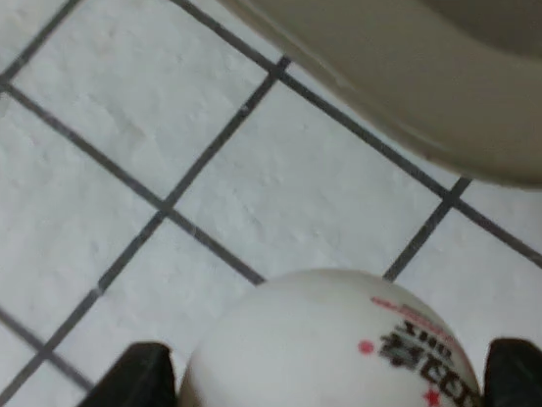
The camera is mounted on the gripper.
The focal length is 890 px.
camera to pixel <422, 219> distance pls
Measure in centimeters.
15 centimetres
What's the depth of pixel <154, 246> in this frame (centimeters)?
16 centimetres
Given pixel <486, 265> and pixel <347, 394>, return the one closer to the camera.
pixel <347, 394>
Compute the depth of pixel <211, 396> in camera coordinates. Measure in centimeters.
10 centimetres
Estimate how far from the lens pixel <517, 249> is. Measure in centimeters.
15 centimetres
the depth at pixel <121, 285> (centimeters)?
16 centimetres
Say how far pixel <347, 394> is from pixel <517, 249>. Measure in centimeters.
7 centimetres
